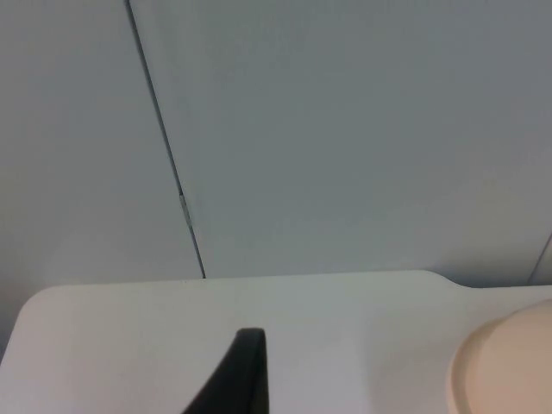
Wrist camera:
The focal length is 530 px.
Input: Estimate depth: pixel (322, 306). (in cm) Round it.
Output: ~60 centimeters
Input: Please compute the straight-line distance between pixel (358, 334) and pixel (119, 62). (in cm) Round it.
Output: ~36 centimeters
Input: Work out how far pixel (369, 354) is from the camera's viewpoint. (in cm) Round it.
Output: ~56 centimeters
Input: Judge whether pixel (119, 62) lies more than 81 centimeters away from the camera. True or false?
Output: false
